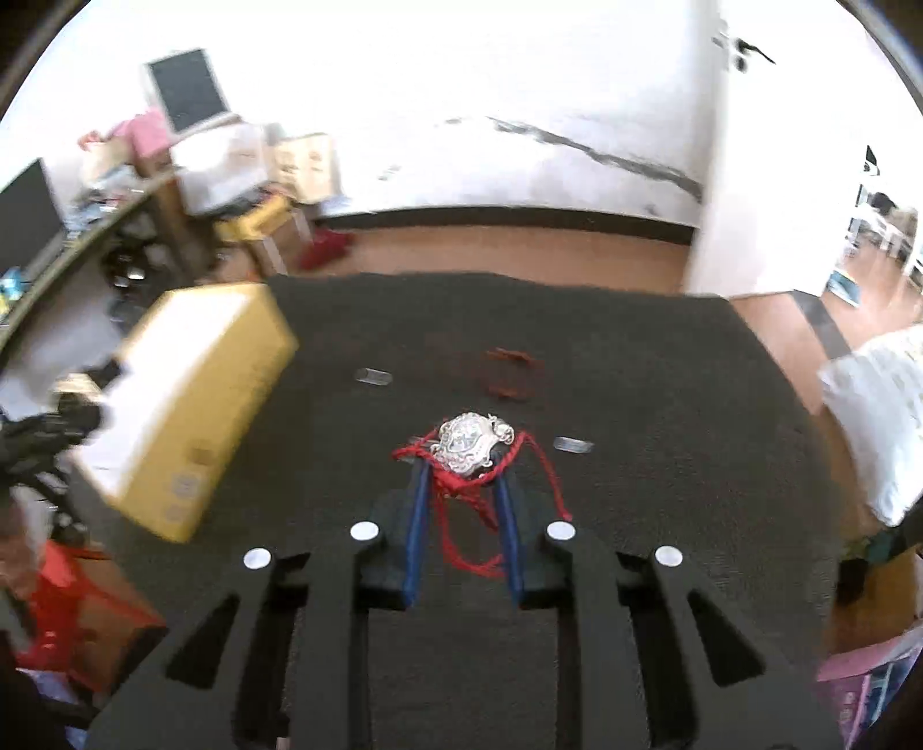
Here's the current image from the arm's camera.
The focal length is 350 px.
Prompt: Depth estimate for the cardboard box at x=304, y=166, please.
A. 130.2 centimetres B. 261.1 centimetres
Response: A.

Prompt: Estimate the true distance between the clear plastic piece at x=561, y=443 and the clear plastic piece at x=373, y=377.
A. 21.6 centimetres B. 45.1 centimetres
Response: A.

